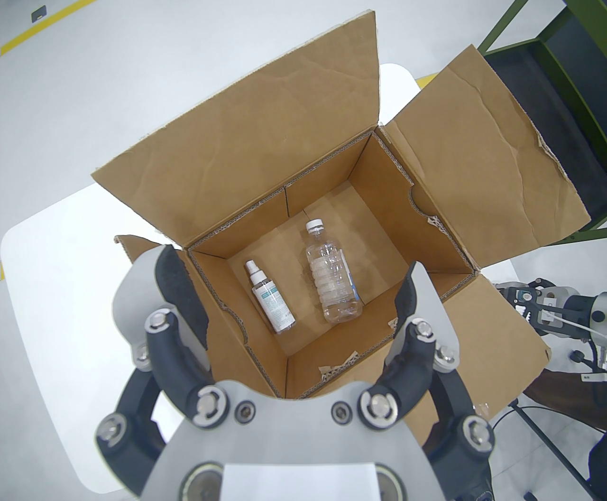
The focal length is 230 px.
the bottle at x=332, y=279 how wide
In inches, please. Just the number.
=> 2.6
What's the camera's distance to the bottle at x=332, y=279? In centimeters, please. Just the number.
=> 38.7
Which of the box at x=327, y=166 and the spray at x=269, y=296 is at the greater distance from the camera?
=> spray
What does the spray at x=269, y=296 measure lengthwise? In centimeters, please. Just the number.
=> 13.9
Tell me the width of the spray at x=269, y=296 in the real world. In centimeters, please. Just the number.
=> 3.9
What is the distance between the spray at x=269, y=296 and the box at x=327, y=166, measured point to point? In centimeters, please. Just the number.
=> 22.9
